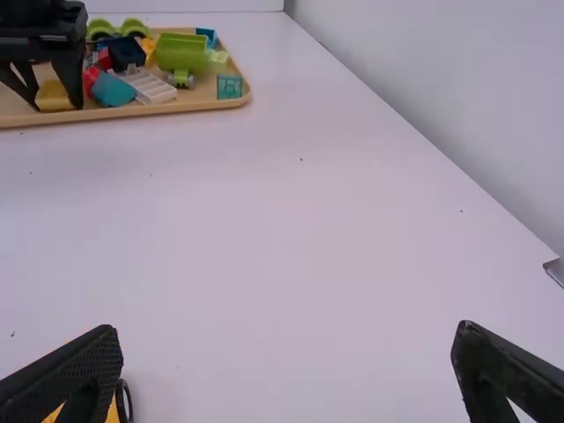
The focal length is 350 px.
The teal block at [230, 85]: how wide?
3.3 centimetres
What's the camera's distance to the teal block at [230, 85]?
44.8 centimetres
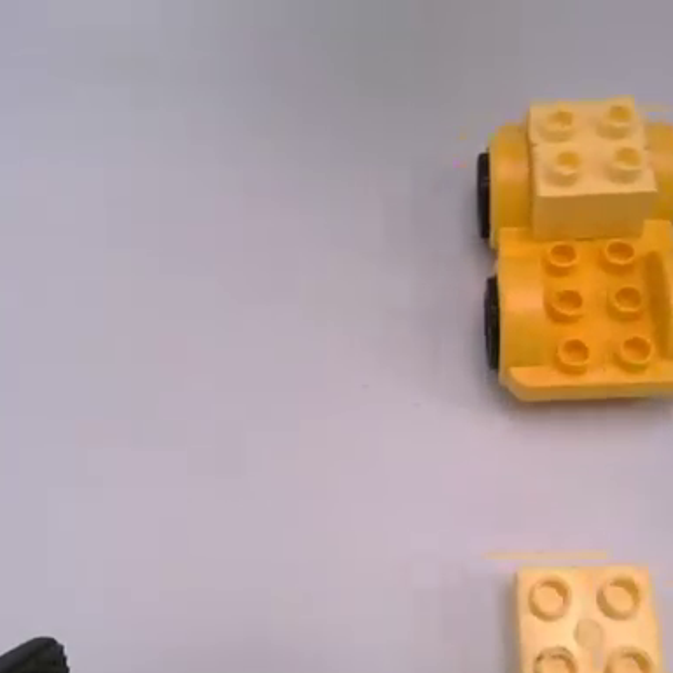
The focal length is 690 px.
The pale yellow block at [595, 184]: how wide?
3.2 centimetres
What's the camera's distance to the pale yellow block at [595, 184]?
18.6 centimetres
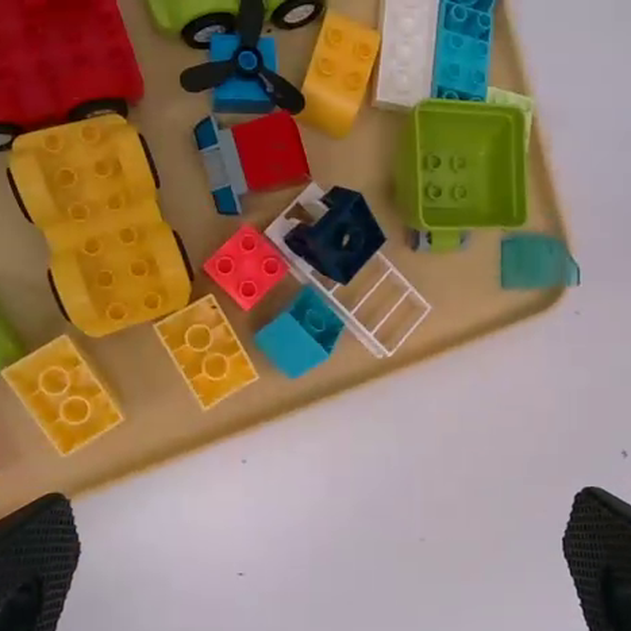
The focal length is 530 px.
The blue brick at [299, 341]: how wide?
4.2 centimetres
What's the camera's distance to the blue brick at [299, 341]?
26.8 centimetres
